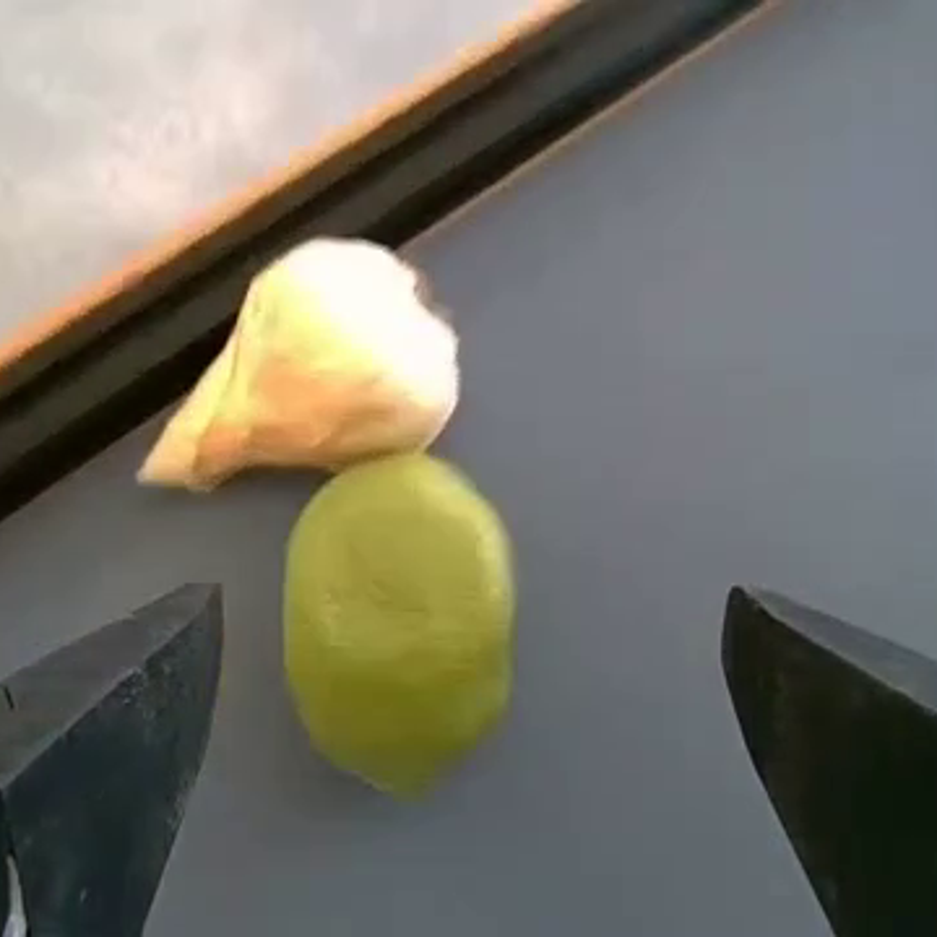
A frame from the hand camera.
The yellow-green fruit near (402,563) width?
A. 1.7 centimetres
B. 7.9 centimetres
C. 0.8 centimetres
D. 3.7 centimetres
D
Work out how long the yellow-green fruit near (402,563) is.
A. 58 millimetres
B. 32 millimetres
A
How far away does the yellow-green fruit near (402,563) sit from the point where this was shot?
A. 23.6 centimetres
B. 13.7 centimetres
B
